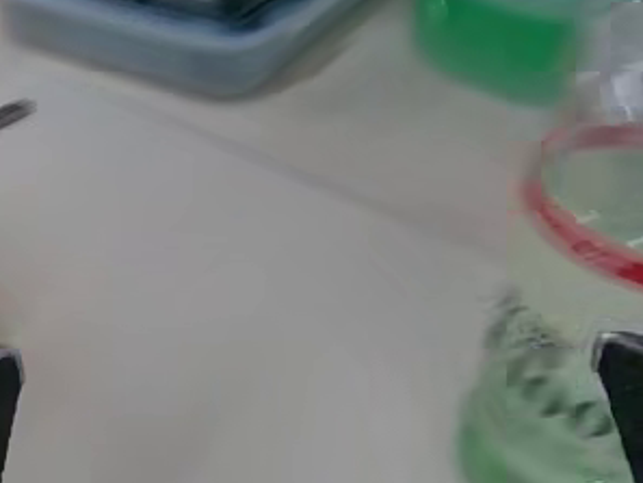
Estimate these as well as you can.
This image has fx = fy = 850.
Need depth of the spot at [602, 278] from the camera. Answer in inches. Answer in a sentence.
The spot at [602, 278] appears at a camera distance of 7.8 inches.
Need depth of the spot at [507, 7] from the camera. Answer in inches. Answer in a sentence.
The spot at [507, 7] appears at a camera distance of 17.0 inches.
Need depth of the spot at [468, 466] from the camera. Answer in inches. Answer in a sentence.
The spot at [468, 466] appears at a camera distance of 10.1 inches.
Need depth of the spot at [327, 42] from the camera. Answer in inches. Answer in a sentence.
The spot at [327, 42] appears at a camera distance of 19.4 inches.
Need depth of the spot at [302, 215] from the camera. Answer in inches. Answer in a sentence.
The spot at [302, 215] appears at a camera distance of 14.3 inches.
